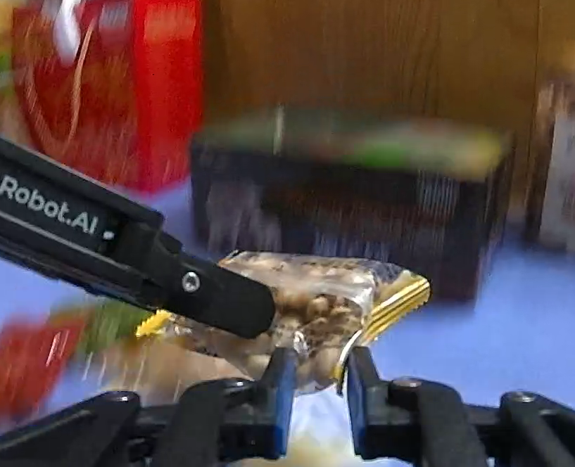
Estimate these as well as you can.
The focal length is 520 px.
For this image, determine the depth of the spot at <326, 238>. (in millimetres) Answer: roughly 318 mm
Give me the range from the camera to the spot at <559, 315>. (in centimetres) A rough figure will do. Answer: roughly 27 cm
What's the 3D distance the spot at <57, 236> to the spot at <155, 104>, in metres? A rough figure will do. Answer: roughly 0.40 m
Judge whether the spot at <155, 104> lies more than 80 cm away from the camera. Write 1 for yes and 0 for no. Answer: 0
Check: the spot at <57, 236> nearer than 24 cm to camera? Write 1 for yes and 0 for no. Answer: 1
